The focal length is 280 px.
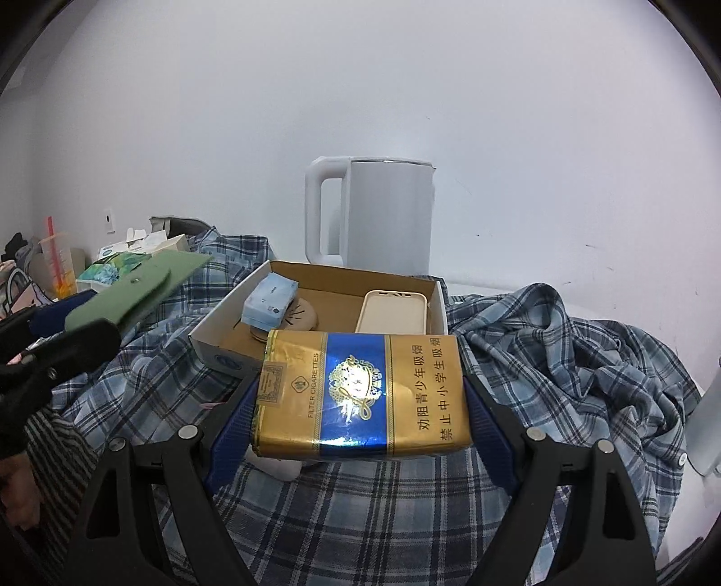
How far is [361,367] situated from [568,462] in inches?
3.33

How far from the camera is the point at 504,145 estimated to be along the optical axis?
372 mm

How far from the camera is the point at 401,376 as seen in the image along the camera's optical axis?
0.106 meters

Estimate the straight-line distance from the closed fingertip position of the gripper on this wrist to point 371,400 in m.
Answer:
0.030

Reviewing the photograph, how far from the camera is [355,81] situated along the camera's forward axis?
37.5cm

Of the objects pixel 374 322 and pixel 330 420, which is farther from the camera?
pixel 374 322

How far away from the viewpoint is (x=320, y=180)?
0.354 meters

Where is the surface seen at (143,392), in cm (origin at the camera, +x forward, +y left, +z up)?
(18.3, 19.3, -8.2)

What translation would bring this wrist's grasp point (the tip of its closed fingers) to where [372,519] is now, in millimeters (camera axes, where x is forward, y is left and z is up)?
(6, -7, -101)

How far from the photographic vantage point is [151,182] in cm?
53.7

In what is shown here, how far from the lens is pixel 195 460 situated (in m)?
0.060

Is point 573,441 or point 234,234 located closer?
point 573,441

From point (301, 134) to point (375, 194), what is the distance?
0.230m

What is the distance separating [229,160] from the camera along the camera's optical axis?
484 mm

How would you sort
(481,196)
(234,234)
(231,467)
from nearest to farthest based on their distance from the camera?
(231,467), (481,196), (234,234)

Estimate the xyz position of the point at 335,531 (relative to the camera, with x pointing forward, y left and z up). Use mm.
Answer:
(126, 15, -142)

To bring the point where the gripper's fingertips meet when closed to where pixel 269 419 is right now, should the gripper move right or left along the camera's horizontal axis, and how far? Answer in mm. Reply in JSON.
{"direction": "left", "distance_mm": 35}

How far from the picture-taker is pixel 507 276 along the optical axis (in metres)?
0.475

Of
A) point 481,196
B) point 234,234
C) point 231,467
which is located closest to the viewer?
point 231,467

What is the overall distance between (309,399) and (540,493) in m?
0.085

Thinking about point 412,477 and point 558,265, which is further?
point 558,265

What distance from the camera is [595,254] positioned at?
401mm

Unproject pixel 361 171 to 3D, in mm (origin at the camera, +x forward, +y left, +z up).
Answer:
(343, -2, 173)

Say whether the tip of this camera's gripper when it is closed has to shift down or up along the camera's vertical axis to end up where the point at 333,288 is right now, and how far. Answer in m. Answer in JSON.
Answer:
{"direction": "up", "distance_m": 0.054}

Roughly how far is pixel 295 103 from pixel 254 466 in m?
0.549

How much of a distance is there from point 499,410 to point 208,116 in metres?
0.688
